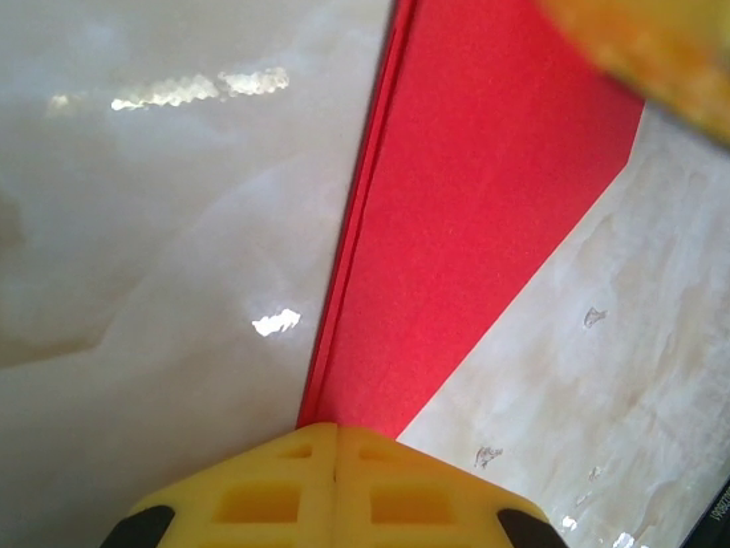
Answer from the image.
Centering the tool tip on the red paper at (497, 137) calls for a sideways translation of 0.03 metres right.
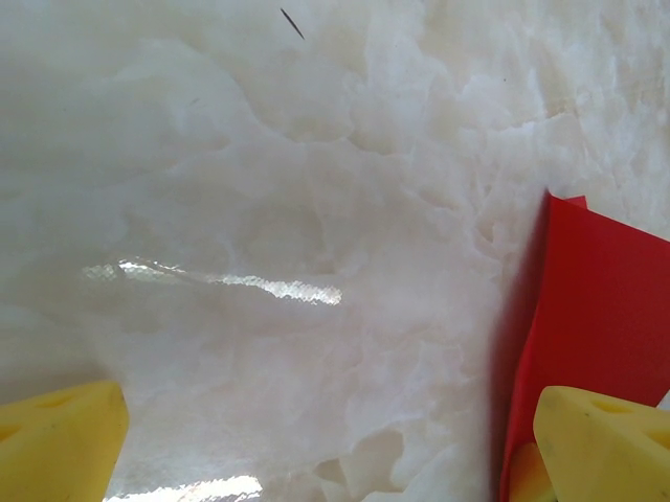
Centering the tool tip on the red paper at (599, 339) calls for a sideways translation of 0.12 metres right.
